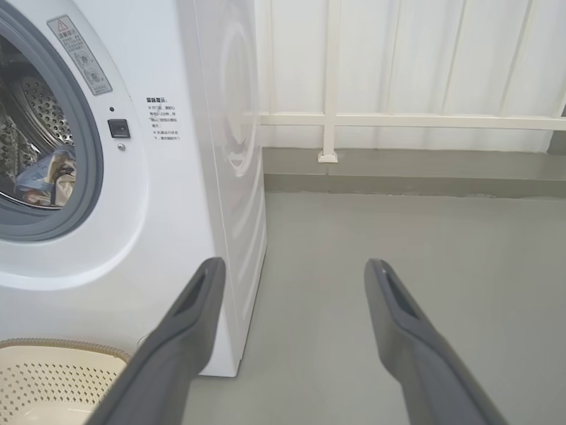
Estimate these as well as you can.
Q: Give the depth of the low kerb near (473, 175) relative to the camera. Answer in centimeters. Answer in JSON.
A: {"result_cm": 122.4}
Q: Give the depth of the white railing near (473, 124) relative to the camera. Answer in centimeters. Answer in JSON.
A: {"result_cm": 124.8}
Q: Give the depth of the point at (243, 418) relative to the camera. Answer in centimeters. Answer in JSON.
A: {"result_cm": 57.3}
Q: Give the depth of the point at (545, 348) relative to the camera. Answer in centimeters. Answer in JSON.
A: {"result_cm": 67.7}
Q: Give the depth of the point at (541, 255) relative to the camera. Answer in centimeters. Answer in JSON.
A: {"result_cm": 93.9}
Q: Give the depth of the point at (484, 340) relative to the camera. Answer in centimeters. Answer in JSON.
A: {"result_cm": 70.1}
